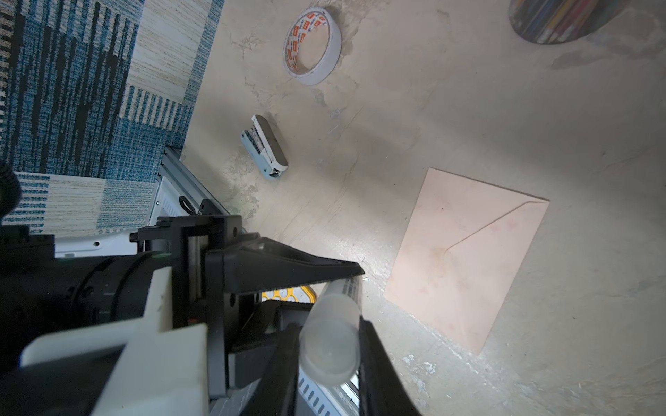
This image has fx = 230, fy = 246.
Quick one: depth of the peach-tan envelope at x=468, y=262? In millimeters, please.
252 mm
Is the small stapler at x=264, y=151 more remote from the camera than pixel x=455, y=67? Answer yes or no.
Yes
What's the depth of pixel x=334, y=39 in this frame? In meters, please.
0.322 m
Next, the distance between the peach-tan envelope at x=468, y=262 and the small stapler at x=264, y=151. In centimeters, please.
31.2 cm
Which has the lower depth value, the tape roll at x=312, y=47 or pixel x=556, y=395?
Pixel x=556, y=395
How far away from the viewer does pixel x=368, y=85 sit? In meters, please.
0.313 m
